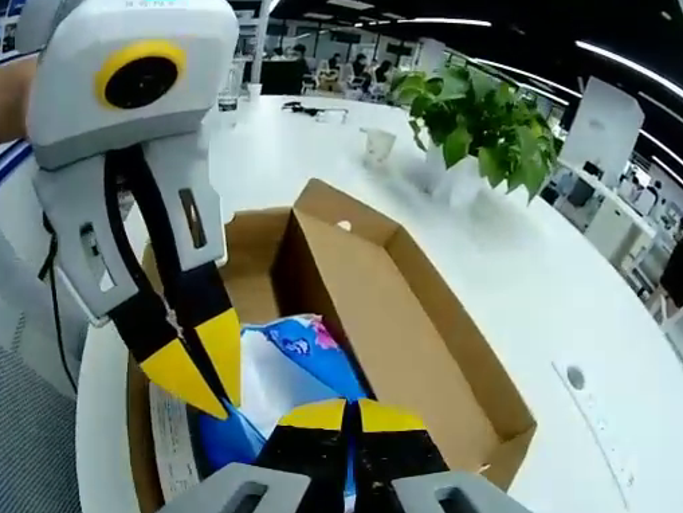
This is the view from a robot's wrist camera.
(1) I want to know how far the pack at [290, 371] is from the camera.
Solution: Approx. 143 millimeters.
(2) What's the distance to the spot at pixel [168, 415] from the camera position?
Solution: Approx. 137 millimeters.
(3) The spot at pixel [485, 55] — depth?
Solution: Approx. 4236 millimeters.
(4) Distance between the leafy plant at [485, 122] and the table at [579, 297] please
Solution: Approx. 390 millimeters.
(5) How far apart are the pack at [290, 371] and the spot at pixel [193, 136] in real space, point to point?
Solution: Approx. 126 millimeters.
